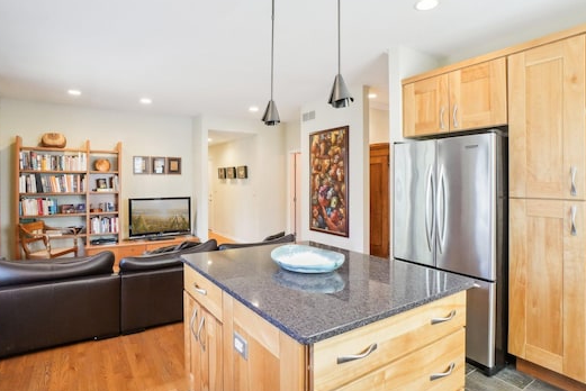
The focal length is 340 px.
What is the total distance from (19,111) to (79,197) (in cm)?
153

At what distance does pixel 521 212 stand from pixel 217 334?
216cm

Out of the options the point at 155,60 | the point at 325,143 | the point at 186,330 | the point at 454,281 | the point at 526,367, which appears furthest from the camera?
the point at 325,143

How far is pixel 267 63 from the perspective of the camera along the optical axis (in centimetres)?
352

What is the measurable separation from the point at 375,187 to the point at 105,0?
158 inches

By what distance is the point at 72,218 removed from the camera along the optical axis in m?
5.56

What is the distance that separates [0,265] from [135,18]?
83.6 inches

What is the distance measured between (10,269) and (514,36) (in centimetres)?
439

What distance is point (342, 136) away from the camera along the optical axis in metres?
4.72

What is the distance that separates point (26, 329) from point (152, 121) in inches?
169

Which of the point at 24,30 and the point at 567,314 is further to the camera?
the point at 24,30

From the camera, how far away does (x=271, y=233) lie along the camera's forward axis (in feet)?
23.1

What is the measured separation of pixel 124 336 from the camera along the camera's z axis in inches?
121

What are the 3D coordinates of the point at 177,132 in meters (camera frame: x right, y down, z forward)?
(-2.20, -1.21, 6.40)

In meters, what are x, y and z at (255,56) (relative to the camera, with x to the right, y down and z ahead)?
(-0.37, -1.38, 3.33)

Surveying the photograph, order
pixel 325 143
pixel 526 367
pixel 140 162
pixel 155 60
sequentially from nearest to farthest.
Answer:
1. pixel 526 367
2. pixel 155 60
3. pixel 325 143
4. pixel 140 162

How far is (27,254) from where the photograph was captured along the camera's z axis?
472 centimetres

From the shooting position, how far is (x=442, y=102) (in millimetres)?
2781

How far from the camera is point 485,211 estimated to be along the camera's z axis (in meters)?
2.44

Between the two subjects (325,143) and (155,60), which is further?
(325,143)

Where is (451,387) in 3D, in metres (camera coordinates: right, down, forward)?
(0.72, 0.87, 1.60)

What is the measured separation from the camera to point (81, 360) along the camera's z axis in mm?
2681
